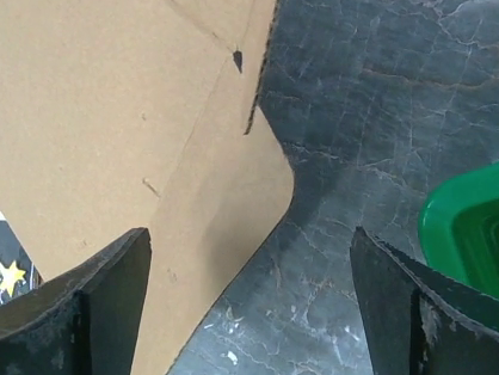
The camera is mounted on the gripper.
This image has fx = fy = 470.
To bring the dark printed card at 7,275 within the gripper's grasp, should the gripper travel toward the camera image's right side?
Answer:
No
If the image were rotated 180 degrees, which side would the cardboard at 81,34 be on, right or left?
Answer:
Right
